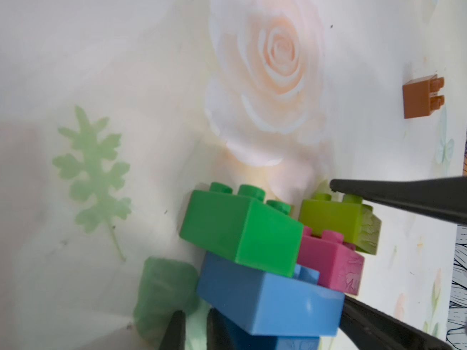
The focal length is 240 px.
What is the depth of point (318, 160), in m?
0.157
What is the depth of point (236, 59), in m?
0.111
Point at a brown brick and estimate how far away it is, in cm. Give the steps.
Location: (420, 97)
Edge pixels: (403, 97), (443, 95)
Size in pixels = sqrt((443 - 403)^2 + (97 - 95)^2) = 40 px
True size: about 4.1 cm
Depth = focal length * true size / size in pixels = 240 * 4.1 / 40 = 24.6 cm
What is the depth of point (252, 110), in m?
0.118
